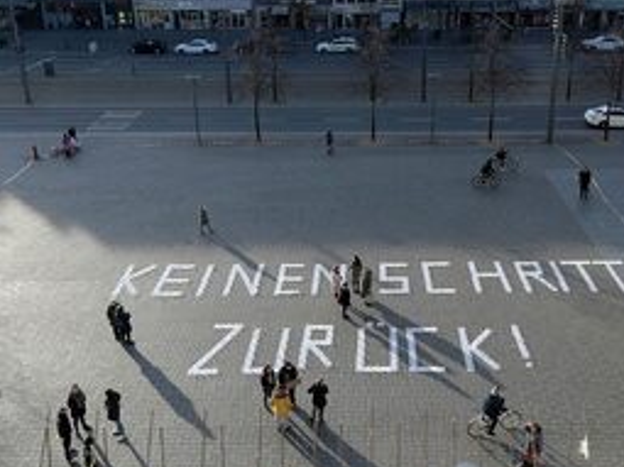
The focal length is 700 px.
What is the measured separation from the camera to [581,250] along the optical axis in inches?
807

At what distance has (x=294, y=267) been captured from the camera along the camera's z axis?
20.3m

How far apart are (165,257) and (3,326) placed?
459 centimetres

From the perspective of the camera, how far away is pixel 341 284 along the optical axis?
1880cm

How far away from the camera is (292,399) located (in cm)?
1465

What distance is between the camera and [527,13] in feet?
193

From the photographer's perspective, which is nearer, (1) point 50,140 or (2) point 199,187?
(2) point 199,187

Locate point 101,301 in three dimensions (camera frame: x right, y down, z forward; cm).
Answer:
(-535, 164, 1923)

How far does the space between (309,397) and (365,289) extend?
4.06m

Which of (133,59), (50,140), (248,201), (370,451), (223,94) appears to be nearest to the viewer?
(370,451)

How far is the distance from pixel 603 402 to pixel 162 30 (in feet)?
172

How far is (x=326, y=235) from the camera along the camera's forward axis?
72.5ft

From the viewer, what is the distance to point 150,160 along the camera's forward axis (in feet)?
98.1

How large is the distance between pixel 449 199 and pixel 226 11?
40.0 m

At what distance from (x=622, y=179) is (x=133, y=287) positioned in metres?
18.0

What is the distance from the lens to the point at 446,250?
20.8 m

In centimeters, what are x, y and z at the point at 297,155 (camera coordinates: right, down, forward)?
(-54, -341, 2974)

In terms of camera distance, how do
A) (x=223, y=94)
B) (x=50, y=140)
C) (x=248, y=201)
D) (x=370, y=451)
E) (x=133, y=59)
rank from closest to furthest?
(x=370, y=451) < (x=248, y=201) < (x=50, y=140) < (x=223, y=94) < (x=133, y=59)

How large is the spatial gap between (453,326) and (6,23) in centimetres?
5574

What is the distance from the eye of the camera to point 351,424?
1450 cm

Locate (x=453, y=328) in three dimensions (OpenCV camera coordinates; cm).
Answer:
(348, 222, 1714)

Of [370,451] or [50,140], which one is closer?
[370,451]

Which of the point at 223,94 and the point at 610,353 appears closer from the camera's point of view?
the point at 610,353
